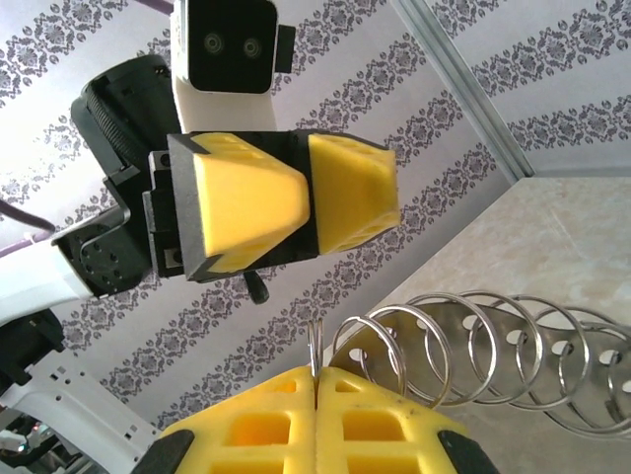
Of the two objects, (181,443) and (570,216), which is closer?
(181,443)

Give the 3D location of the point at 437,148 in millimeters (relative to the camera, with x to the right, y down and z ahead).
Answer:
(253, -192, 804)

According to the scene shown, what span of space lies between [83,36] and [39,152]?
0.705ft

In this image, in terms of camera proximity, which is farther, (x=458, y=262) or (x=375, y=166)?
(x=458, y=262)

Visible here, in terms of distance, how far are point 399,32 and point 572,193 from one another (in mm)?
436

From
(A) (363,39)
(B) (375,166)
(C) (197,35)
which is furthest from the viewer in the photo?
(A) (363,39)

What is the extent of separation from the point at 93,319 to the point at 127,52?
0.495m

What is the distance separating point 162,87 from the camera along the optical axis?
0.236 metres

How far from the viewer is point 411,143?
2.606ft

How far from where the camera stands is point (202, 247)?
131 millimetres

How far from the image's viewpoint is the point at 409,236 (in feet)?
2.703

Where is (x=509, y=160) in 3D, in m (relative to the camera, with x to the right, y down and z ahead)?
(0.407, -0.170, 0.811)

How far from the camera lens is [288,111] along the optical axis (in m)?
0.743

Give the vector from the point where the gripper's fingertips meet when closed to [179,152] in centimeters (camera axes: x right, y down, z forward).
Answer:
(-4.9, -6.7, 4.5)

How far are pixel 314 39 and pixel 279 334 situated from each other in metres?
0.582

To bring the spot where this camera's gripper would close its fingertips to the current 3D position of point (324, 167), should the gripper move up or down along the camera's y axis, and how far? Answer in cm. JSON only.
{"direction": "up", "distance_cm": 6.8}

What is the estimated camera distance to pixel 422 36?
75.1 cm

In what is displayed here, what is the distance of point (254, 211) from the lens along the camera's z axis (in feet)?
0.400

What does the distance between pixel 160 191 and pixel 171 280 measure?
62.3cm

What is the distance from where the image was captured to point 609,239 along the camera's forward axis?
1.603ft

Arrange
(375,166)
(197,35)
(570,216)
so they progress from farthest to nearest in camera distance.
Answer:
(570,216) → (197,35) → (375,166)

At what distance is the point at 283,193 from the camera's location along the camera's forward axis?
12.0 cm

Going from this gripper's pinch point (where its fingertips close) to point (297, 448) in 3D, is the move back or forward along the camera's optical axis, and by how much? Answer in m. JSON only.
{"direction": "back", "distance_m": 0.034}

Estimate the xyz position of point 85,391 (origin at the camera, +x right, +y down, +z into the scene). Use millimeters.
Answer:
(-261, 170, 434)

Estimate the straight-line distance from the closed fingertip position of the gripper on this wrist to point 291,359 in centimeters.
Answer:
75.6

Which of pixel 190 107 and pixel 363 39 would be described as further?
pixel 363 39

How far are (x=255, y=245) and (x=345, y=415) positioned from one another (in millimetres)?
70
